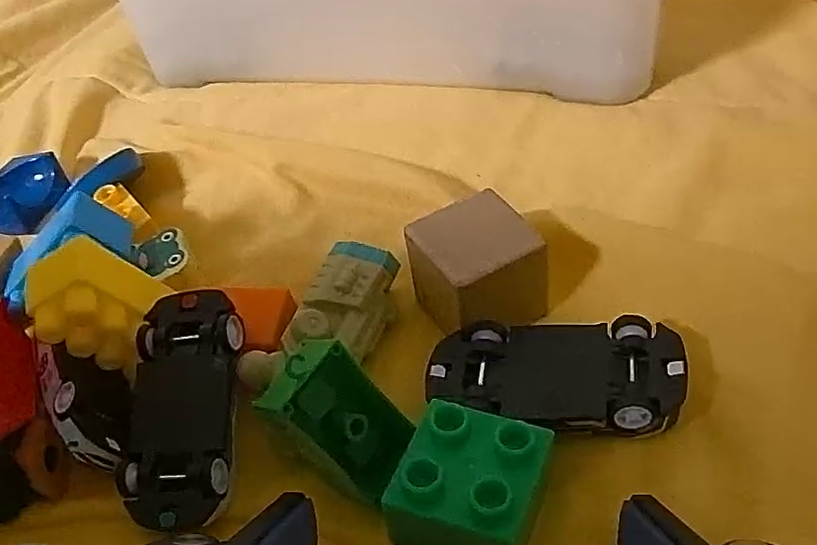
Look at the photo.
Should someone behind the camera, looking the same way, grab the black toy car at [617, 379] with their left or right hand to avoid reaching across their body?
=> right
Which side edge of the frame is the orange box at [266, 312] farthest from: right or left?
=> right
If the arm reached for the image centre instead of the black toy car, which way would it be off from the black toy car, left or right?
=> left
